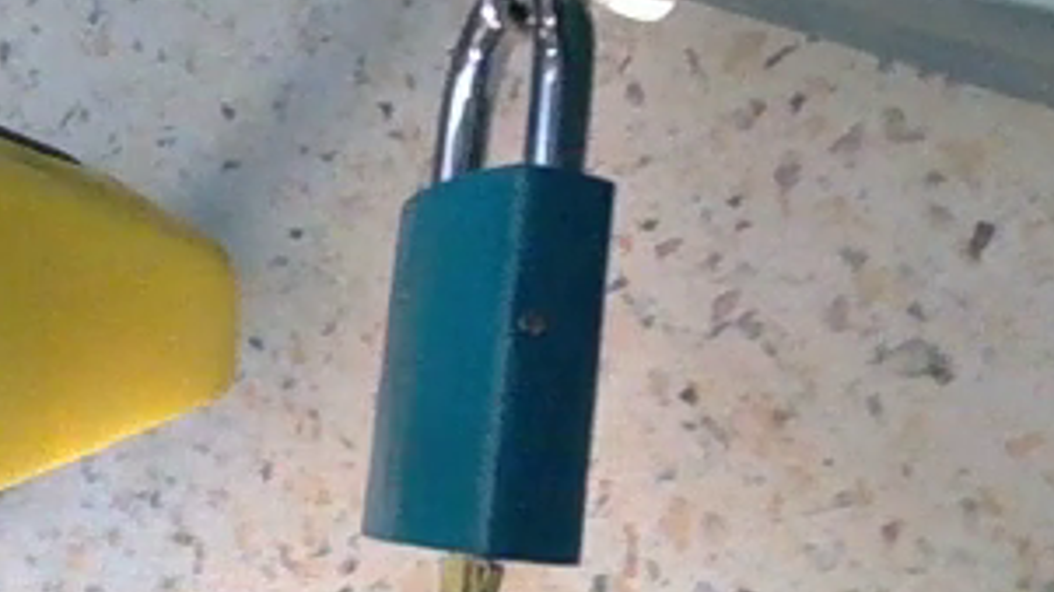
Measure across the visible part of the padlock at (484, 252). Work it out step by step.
True span: about 1.4 cm
Edges: (401, 243), (606, 267)
Apparent span = sqrt((606 - 401)^2 + (267 - 243)^2) = 206 px
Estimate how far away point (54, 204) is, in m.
0.137
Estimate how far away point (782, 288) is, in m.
0.133
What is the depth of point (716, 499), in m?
0.136
